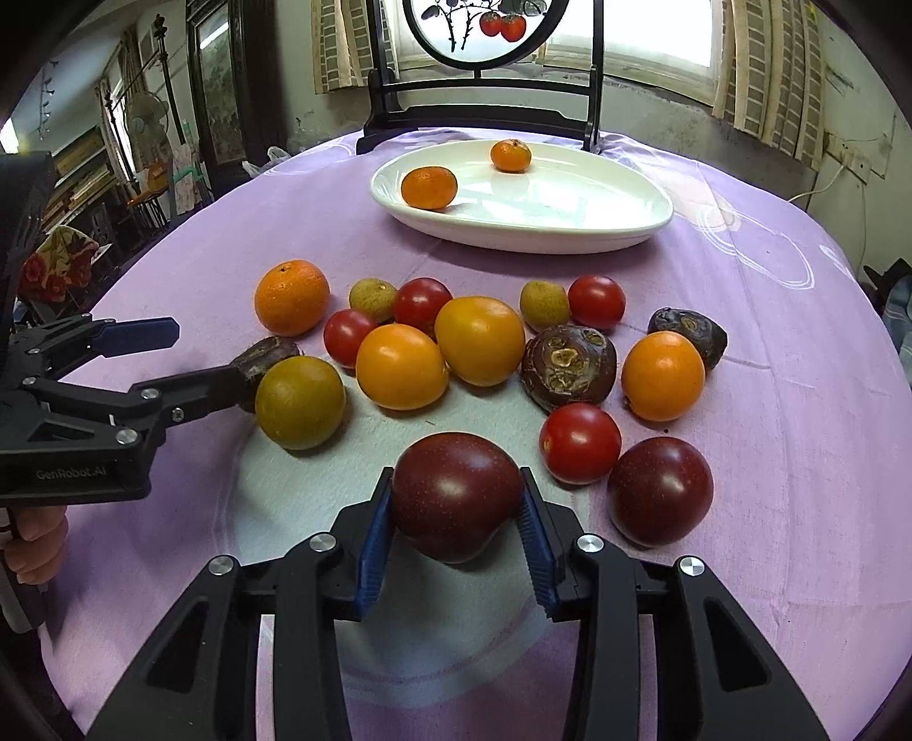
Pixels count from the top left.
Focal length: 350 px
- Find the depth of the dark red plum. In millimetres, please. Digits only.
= 91
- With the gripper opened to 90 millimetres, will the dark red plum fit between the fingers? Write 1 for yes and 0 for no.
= 1
